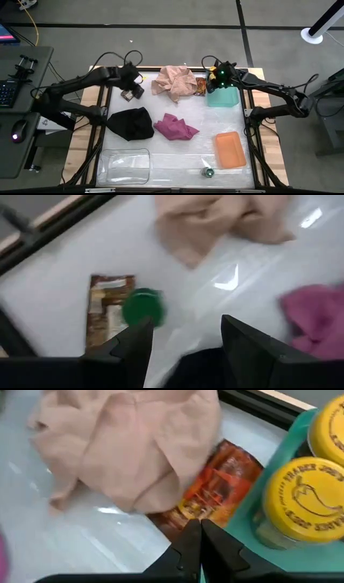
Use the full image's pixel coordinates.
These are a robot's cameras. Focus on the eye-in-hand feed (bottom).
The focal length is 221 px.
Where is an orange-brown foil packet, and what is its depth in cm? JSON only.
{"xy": [212, 489], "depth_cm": 23.7}
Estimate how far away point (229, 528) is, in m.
0.23
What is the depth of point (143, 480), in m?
0.25
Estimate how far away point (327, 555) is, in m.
0.20
